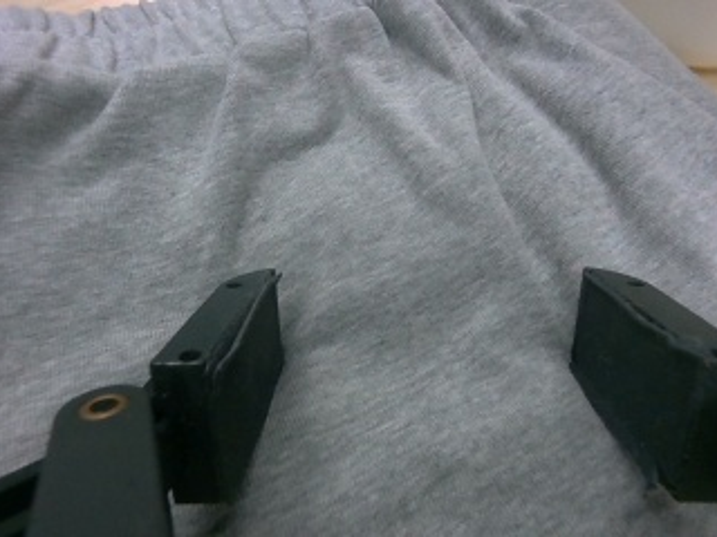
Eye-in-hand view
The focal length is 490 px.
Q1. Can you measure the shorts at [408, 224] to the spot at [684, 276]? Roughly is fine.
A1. approximately 57 millimeters

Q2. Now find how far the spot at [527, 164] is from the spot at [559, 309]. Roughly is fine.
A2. approximately 42 millimeters

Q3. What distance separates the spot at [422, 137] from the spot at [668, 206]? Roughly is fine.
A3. approximately 60 millimeters

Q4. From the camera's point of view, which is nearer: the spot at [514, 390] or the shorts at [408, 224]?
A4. the spot at [514, 390]

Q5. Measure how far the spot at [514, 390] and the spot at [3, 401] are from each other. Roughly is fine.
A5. approximately 97 millimeters

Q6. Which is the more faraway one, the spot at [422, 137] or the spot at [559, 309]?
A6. the spot at [422, 137]

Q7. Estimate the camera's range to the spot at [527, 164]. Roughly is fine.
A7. approximately 118 millimeters

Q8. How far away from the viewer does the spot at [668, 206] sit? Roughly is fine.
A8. approximately 100 millimeters

